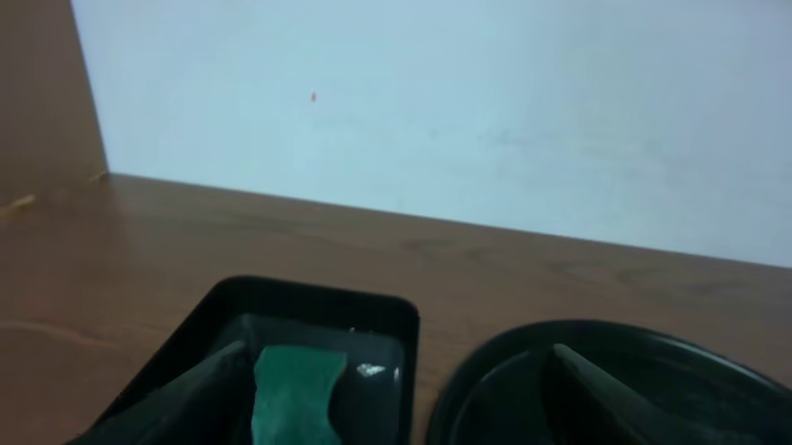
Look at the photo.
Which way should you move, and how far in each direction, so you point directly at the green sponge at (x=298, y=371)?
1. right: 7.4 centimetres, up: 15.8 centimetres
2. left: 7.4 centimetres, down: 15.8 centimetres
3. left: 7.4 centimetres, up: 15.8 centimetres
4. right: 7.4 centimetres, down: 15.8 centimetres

2

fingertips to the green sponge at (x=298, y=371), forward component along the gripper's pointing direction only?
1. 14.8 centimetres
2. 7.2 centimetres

1

